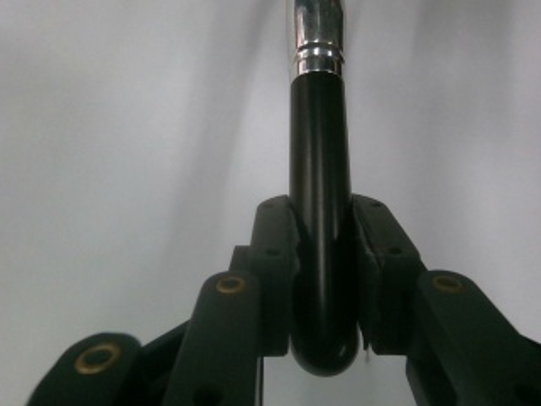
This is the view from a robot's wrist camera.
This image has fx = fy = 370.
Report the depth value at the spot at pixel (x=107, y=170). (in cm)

15.5 centimeters

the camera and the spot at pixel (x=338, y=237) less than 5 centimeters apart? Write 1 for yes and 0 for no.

0

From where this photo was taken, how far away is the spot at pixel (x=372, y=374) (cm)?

13.8 centimeters

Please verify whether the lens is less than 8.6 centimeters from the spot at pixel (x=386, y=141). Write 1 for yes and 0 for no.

0

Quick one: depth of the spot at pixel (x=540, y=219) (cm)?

16.6 centimeters

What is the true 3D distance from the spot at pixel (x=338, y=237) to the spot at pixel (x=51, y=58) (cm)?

15.9 centimeters

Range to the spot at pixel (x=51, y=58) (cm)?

16.9 centimeters

